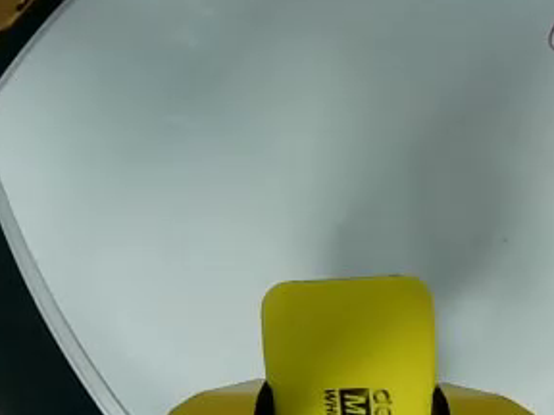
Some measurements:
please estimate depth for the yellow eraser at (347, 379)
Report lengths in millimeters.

99 millimeters

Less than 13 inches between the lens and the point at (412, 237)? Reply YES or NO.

YES

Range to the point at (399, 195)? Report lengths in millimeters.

188 millimeters

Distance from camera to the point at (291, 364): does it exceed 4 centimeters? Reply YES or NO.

YES

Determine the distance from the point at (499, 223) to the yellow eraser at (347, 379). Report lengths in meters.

0.120 meters

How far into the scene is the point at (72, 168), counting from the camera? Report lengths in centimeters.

24.9 centimeters

